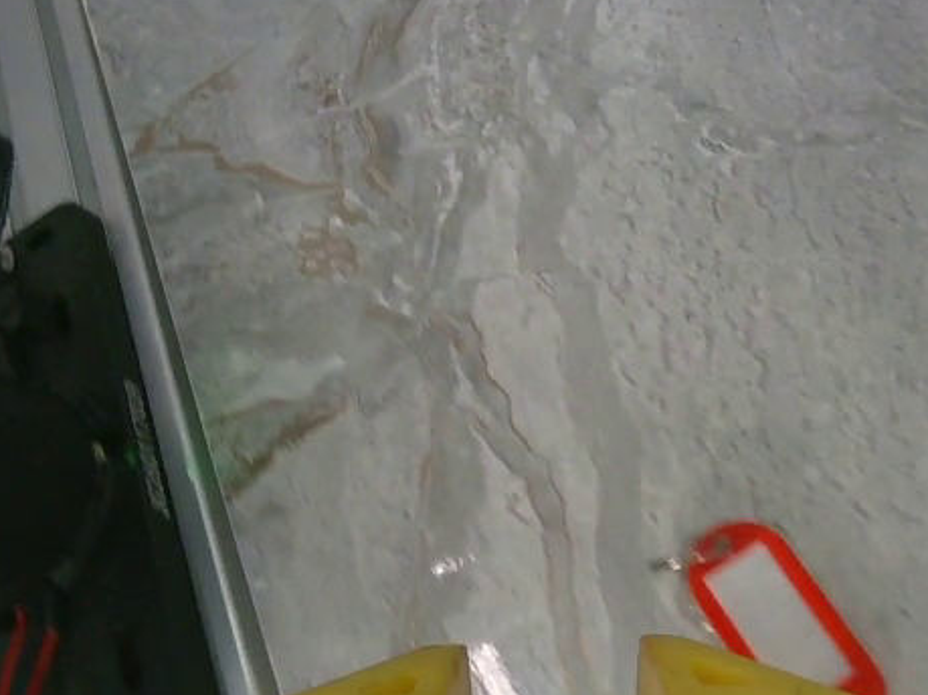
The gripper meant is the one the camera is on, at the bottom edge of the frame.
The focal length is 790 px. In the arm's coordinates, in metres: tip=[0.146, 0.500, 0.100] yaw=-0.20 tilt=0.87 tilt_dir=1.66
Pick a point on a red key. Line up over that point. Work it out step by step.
Red key: pixel (785, 611)
Where the gripper would land: (675, 685)
Gap right in the image ≈ 0.023 m
Gap up in the image ≈ 0.014 m
Image right, in the arm's axes = (cos(yaw), sin(yaw)) = (cos(-0.20), sin(-0.20)) = (0.980, -0.199)
Image up, in the arm's axes = (-sin(yaw), cos(yaw)) = (0.199, 0.980)
Move = gap right × image right + gap up × image up = 0.023 × (0.980, -0.199) + 0.014 × (0.199, 0.980) = (0.025, 0.009) m
Target = tip + move = (0.146, 0.500) + (0.025, 0.009) = (0.171, 0.509) m
Length of the move = √(0.025² + 0.009²) = 0.027 m
Lined up already (within 0.02 m)? 0.027 ≥ 0.02, so no
